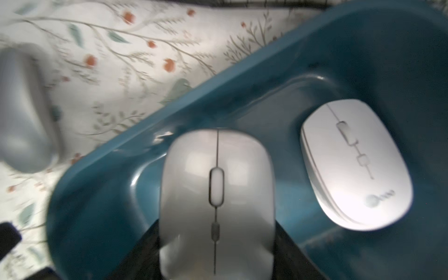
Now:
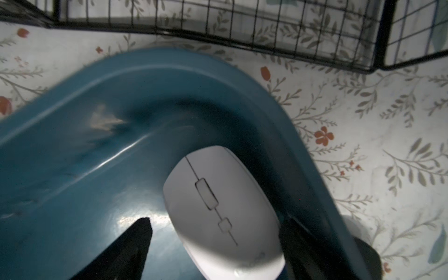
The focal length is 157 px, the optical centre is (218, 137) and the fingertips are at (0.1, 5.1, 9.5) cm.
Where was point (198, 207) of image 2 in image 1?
[338, 143]
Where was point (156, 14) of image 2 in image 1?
out of view
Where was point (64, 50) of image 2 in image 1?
[218, 25]
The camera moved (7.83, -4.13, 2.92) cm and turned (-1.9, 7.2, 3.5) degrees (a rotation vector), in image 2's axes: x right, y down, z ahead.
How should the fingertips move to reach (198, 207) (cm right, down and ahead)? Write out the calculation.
Match in image 1: (338, 143)
Lens distortion: small
Corrected for the turn = (338, 143) rotated by (1.9, -7.2, -3.5) degrees = (309, 131)
Parallax in x = 309 - 198 = 111 px
Pixels from centre = 309 - 218 = 91 px
Depth = (focal length · move right - pixels from centre · move ahead) / parallax = (157 · 7.83 - 91 · 2.92) / 111 = (1229.31 - 265.72) / 111 = 963.59 / 111 = 8.7 cm
Right of the camera ≈ -1.1 cm
Down from the camera ≈ 3.6 cm
From the fingertips = (right, down, depth) - fingertips = (-1.1, 3.6, 8.7) - (0.1, 5.1, 9.5) = (-1.2, -1.5, -0.8) cm
Between the fingers? maybe
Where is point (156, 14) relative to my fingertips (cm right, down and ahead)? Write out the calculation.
Match in image 1: out of view, so can't triangulate
Estimated depth ≈ 10.2 cm
Right of the camera ≈ -4.0 cm
Down from the camera ≈ -7.5 cm
From the fingertips = (right, down, depth) - fingertips = (-4.0, -7.5, 10.2) - (0.1, 5.1, 9.5) = (-4.1, -12.6, 0.7) cm
Between the fingers? no
